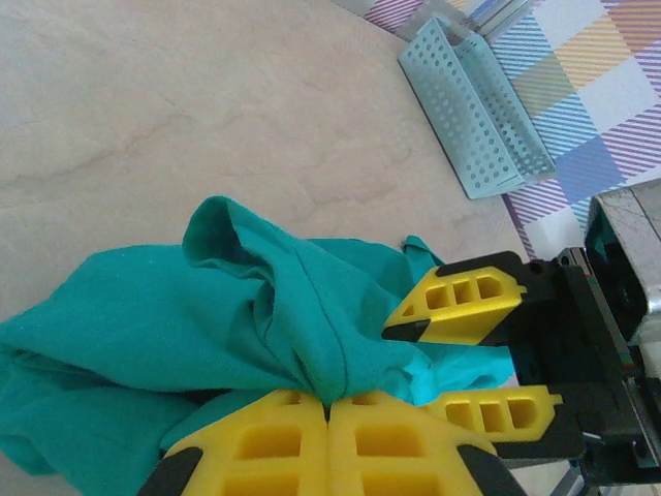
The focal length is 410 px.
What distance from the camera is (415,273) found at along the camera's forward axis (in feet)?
1.301

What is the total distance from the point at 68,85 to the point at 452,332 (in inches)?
11.75

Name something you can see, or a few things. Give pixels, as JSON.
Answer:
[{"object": "t-shirt", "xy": [155, 320]}]

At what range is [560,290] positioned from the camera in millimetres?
180

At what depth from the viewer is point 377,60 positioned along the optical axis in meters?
0.615

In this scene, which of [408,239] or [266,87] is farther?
[408,239]

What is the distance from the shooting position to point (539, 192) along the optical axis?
74.7 cm

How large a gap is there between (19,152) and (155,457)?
20.2 centimetres

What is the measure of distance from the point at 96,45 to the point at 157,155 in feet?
0.322

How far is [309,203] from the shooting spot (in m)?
0.391

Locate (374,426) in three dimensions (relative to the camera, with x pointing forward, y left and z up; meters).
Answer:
(0.071, -0.009, -0.031)

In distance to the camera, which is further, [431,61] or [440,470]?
[431,61]

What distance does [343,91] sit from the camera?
51.4cm

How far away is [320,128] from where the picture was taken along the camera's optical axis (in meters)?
0.451

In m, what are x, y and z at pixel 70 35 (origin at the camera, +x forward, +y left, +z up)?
(0.297, 0.188, 0.158)

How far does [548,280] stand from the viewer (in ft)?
0.581

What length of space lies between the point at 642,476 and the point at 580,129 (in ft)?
2.292
